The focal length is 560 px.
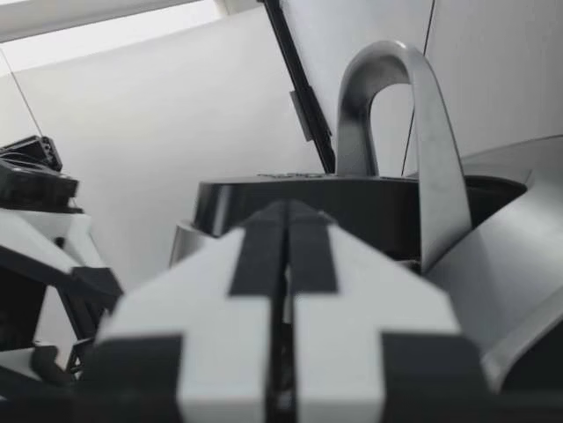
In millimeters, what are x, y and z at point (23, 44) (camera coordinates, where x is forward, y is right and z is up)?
(1858, -850, 581)

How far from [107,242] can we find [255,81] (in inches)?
13.74

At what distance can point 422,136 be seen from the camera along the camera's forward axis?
24.8cm

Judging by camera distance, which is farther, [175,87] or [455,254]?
[175,87]

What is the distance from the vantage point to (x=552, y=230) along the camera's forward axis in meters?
0.223

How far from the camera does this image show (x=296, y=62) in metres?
0.835

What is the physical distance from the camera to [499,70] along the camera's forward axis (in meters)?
0.508

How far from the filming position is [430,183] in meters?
0.248

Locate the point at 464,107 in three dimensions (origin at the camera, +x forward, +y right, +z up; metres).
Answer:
(0.569, 0.188, 0.114)

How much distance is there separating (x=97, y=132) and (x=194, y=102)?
15.8 cm

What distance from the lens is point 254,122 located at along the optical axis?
35.20 inches

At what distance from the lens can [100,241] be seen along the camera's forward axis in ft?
2.947

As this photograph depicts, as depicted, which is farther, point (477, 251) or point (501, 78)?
point (501, 78)

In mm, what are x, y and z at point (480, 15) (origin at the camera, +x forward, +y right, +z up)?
(501, 180, 183)

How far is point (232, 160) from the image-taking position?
90.2cm

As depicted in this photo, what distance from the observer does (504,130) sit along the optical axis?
1.735 ft

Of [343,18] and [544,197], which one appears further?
[343,18]

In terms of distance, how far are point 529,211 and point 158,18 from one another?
1.894m

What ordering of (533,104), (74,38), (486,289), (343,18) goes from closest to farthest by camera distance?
(486,289) → (533,104) → (343,18) → (74,38)

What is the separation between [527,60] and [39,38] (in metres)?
1.783

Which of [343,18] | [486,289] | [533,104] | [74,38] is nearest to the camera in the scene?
[486,289]

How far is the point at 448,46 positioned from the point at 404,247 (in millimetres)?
370

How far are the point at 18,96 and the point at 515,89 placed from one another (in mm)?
693
